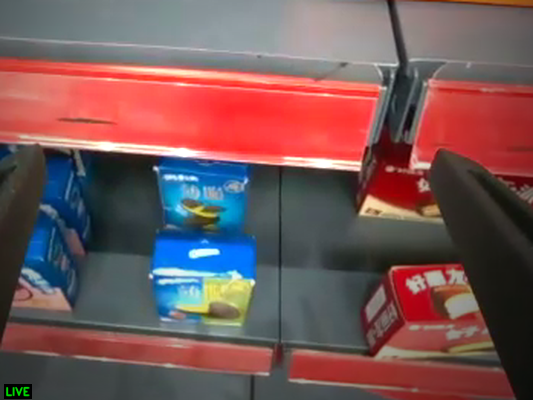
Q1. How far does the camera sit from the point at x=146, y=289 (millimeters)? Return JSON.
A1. {"value_mm": 582}

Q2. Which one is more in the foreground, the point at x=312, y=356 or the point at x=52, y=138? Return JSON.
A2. {"value": "point at x=52, y=138"}

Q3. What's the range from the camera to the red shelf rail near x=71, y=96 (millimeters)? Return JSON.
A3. {"value_mm": 209}

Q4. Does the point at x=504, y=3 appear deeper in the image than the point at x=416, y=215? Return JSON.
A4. {"value": false}

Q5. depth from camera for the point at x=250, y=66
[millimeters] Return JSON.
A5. {"value_mm": 208}

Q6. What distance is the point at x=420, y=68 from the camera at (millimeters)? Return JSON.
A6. {"value_mm": 213}

